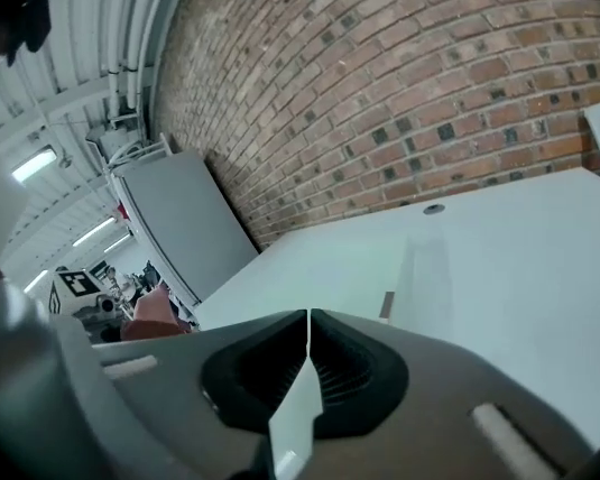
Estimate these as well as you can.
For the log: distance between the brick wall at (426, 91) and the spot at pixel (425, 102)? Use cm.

About 3.1 cm.

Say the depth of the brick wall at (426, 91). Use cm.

About 27.5 cm.

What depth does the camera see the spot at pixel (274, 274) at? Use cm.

About 57.5 cm.

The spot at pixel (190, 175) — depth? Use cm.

About 93.7 cm.

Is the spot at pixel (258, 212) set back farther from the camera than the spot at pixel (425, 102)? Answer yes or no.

Yes.

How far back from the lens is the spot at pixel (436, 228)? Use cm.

About 31.4 cm.

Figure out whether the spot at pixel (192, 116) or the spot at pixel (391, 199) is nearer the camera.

The spot at pixel (391, 199).

